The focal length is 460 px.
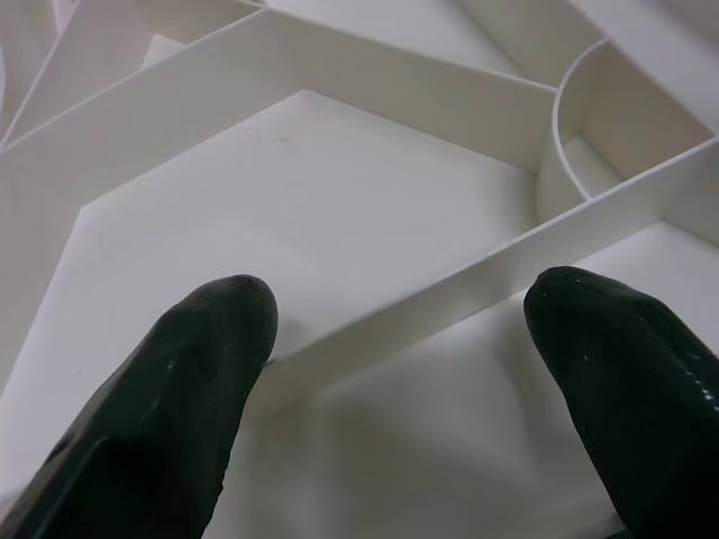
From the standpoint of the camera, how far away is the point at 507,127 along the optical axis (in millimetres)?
134

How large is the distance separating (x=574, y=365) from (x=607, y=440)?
0.047 feet

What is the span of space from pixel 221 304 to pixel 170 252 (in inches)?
3.62

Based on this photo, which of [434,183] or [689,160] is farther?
[434,183]

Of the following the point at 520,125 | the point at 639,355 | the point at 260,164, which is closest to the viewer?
the point at 639,355

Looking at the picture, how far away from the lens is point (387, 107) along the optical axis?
16.1cm

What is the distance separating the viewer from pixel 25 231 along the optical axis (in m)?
0.16

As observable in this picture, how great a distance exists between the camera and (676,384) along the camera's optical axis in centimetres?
6.0

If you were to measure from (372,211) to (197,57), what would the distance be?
0.08 m

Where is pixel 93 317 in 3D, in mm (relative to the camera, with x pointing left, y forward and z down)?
(91, 154, 17)

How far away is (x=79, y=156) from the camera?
6.57 inches

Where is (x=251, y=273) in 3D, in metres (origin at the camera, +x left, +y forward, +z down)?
(0.036, 0.146, 0.002)

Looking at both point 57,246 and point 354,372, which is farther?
point 57,246

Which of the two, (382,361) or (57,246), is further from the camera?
(57,246)

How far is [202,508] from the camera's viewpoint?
0.222 ft

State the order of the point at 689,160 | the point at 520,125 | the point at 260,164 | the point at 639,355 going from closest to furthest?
the point at 639,355, the point at 689,160, the point at 520,125, the point at 260,164

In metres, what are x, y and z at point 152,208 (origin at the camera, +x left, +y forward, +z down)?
(0.080, 0.173, -0.022)

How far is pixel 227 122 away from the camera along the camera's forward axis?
0.590ft

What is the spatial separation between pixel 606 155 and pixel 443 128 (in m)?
0.05

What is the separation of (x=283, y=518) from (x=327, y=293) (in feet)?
0.19

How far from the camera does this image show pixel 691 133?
0.10 meters

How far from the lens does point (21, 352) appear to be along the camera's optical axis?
0.499ft

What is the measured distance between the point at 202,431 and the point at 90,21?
19.0 centimetres
